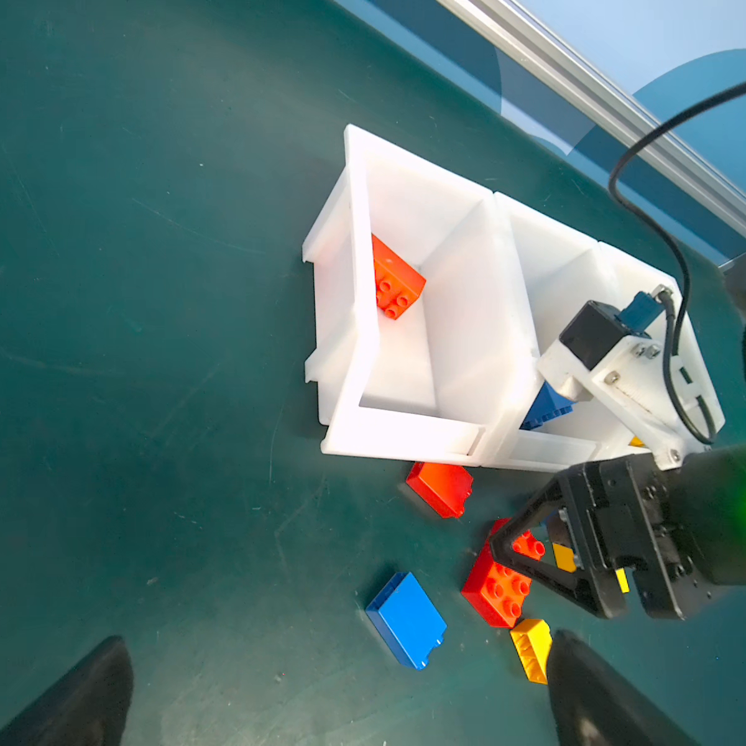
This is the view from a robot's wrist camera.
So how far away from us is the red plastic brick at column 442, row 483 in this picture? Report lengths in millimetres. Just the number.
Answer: 277
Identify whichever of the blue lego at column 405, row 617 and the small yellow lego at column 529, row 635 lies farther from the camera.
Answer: small yellow lego
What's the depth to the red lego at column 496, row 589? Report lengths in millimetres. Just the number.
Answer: 268
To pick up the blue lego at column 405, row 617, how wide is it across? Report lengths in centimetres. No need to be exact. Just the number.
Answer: 3
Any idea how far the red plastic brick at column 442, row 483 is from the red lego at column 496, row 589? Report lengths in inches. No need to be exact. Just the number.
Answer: 3
